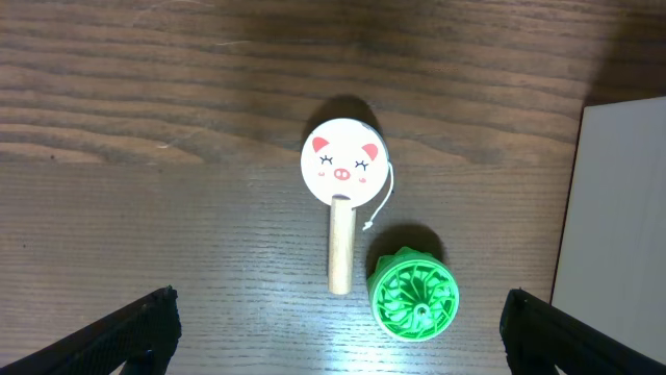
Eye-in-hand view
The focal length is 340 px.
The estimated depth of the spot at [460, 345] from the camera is 224 millimeters.
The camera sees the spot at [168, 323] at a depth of 91 millimeters.
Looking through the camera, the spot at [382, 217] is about 211 millimeters away.
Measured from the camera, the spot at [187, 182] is 206 millimeters away.
